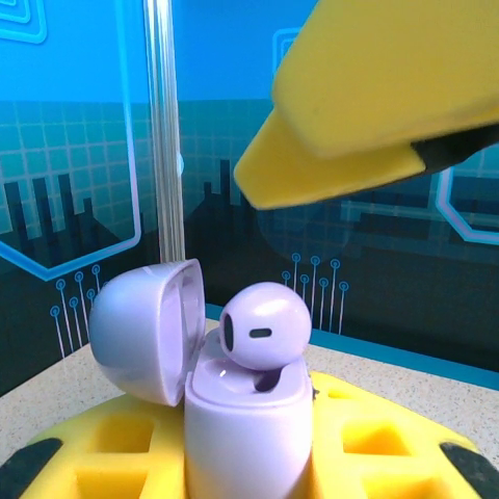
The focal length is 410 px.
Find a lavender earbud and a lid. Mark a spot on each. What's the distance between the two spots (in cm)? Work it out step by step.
Lavender earbud: pixel (265, 321), depth ~ 6.4 cm
Lid: pixel (147, 321), depth ~ 5.7 cm
Offset across the image ~ 1.7 cm
Depth offset = 6.4 - 5.7 = 0.7 cm
Straight-line distance = sqrt(offset across the image**2 + depth offset**2) = sqrt(1.7**2 + 0.7**2) = 1.8 cm
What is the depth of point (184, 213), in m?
0.838
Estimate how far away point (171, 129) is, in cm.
77.2
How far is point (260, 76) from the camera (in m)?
0.681
